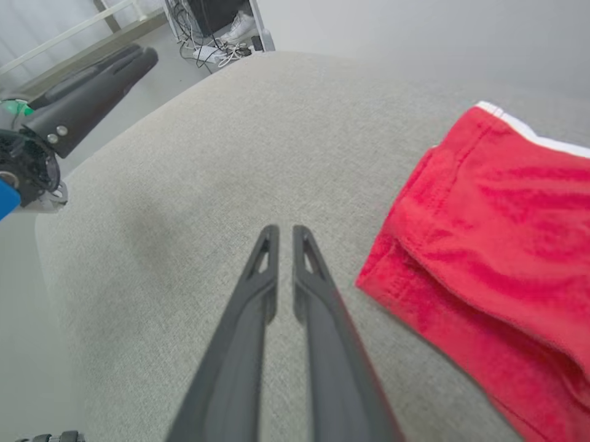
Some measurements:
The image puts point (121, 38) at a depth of 230.3 centimetres.
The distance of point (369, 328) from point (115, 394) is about 18.6 centimetres.
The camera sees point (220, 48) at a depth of 157.7 centimetres.
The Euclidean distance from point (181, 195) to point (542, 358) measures 30.1 centimetres.
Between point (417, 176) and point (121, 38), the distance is 295.4 centimetres.
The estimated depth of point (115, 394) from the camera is 20.9 centimetres.
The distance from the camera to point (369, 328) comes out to 17.7 centimetres.
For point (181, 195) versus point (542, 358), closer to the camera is point (542, 358).
